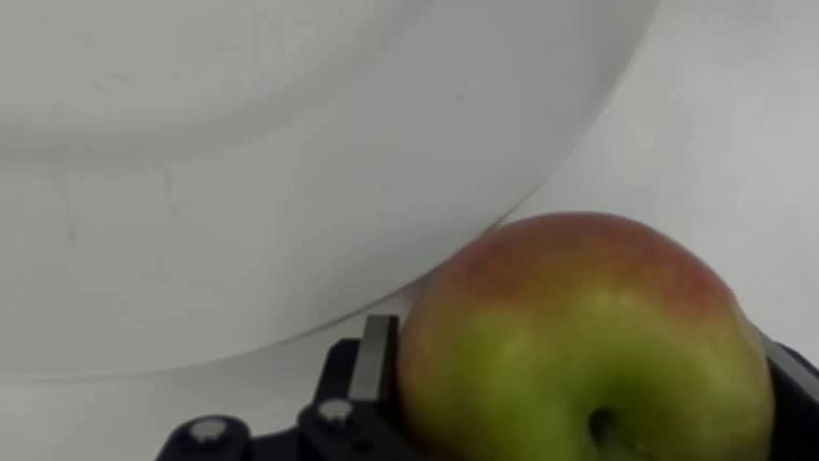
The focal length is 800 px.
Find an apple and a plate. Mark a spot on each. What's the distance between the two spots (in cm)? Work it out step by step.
Apple: pixel (574, 365), depth ≈ 12.8 cm
Plate: pixel (78, 275), depth ≈ 17.5 cm
Offset across the image ≈ 10.0 cm
Depth offset = 17.5 - 12.8 = 4.7 cm
Straight-line distance = √(offset across the image² + depth offset²) = √(10.0² + 4.7²) = 11.0 cm
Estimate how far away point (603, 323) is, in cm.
12.9
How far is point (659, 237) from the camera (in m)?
0.143
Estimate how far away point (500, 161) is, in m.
0.193
